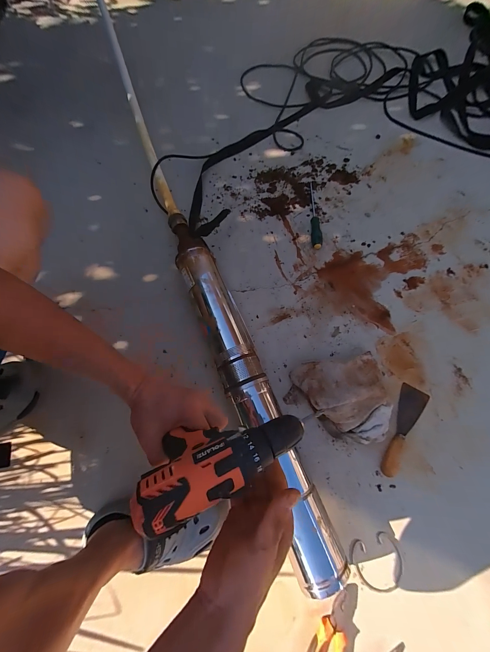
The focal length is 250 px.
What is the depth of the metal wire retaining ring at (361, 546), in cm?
46.6
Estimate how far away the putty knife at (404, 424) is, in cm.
51.8
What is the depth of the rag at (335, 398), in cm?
52.7
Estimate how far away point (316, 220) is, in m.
0.678
